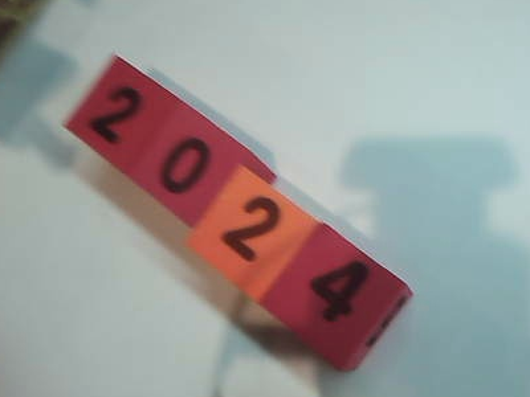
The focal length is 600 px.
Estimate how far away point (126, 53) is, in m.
0.400
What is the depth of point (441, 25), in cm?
34.8
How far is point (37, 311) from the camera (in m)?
0.377
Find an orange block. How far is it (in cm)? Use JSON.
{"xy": [252, 230], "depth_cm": 29.9}
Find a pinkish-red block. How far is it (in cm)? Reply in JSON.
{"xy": [335, 297], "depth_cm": 28.3}
